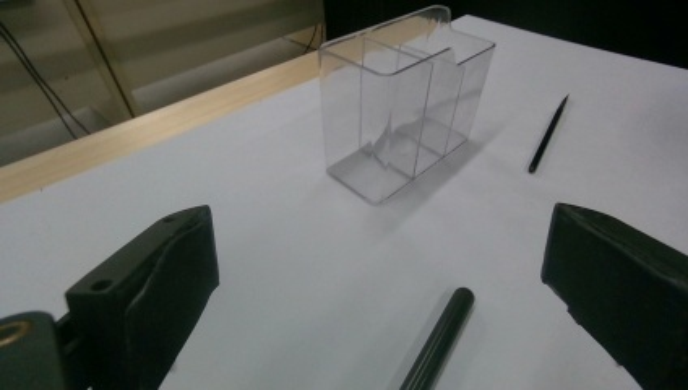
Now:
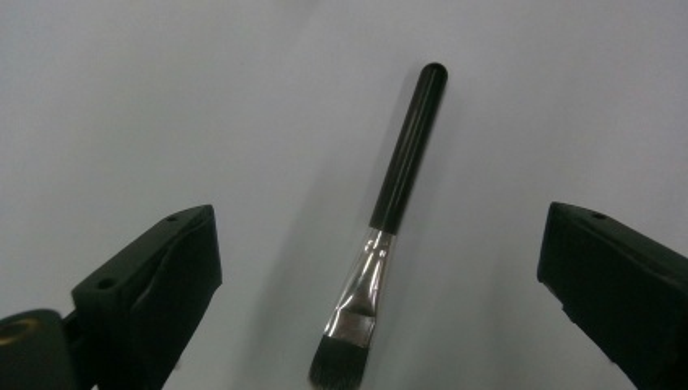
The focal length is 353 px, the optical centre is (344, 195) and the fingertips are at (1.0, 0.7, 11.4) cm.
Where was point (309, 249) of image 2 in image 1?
out of view
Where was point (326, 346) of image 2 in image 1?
out of view
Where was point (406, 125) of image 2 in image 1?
[437, 328]
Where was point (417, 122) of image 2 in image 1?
[446, 326]
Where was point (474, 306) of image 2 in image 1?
out of view
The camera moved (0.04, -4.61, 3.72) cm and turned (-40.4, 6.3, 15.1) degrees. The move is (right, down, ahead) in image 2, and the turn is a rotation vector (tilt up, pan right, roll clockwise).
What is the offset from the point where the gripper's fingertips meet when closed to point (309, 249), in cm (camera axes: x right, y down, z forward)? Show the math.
In image 1: out of view, so can't triangulate
Estimated depth ≈ 14.8 cm
Right of the camera = (x - centre x) · depth / focal length = (309 - 344) · 14.8 / 353 = -1.5 cm
Down from the camera = (y - centre y) · depth / focal length = (249 - 195) · 14.8 / 353 = 2.3 cm
From the fingertips = (right, down, depth) - fingertips = (-1.5, 2.3, 14.8) - (1.0, 0.7, 11.4) = (-2.5, 1.6, 3.4) cm
Would closing now pinch that exact spot? no
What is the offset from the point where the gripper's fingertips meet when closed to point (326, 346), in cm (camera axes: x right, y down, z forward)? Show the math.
In image 1: out of view, so can't triangulate
Estimated depth ≈ 13.5 cm
Right of the camera = (x - centre x) · depth / focal length = (326 - 344) · 13.5 / 353 = -0.7 cm
Down from the camera = (y - centre y) · depth / focal length = (346 - 195) · 13.5 / 353 = 5.8 cm
From the fingertips = (right, down, depth) - fingertips = (-0.7, 5.8, 13.5) - (1.0, 0.7, 11.4) = (-1.7, 5.1, 2.1) cm
Would closing now pinch that exact spot? no
